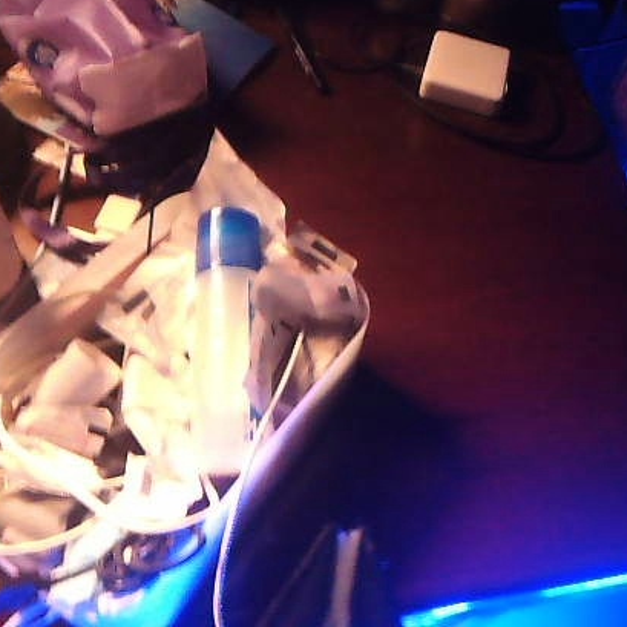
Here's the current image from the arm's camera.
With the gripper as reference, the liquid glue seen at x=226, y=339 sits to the left.
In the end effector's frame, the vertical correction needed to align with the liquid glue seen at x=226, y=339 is 15.0 cm down.
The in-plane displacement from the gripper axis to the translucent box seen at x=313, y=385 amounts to 5.1 cm to the left and 17.6 cm down.
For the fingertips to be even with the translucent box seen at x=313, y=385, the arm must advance 24.8 cm.
